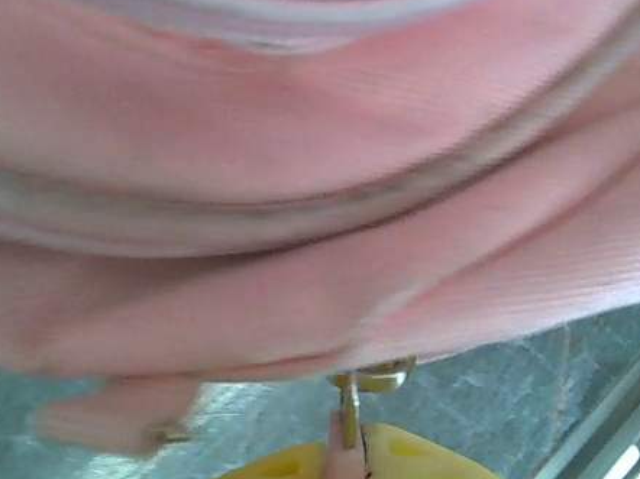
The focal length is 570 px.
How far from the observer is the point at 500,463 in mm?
228

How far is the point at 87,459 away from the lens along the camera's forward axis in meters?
0.162

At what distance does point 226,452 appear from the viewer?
17.9 cm

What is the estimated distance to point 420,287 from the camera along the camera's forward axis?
9.1 cm

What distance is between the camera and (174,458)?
17.2cm

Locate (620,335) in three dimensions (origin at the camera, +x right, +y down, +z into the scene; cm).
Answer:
(13.3, 4.2, 24.8)

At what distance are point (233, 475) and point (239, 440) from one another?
10.9 centimetres

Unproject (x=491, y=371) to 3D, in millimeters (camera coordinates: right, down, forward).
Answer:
(67, 51, 220)

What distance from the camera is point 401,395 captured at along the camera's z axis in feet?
0.668

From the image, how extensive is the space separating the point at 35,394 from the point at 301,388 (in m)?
0.079

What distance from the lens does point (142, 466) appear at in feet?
0.554

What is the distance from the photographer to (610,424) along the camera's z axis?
253mm

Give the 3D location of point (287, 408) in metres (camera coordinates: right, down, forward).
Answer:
(-0.011, 0.056, 0.186)

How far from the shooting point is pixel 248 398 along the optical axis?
180 millimetres
